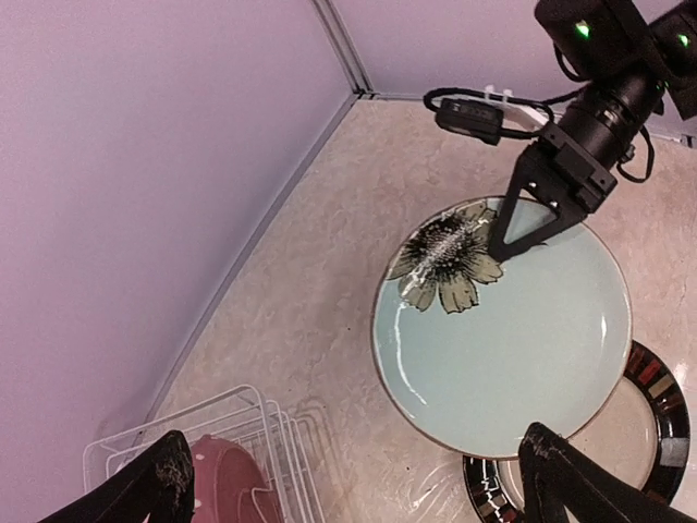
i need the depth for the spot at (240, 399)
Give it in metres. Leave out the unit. 0.479
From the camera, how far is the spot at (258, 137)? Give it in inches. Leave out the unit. 24.0
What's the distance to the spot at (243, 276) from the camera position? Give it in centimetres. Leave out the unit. 59.1
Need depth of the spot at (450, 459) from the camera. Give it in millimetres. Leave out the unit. 348
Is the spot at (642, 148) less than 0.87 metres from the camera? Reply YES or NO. YES.
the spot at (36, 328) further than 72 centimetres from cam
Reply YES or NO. NO.
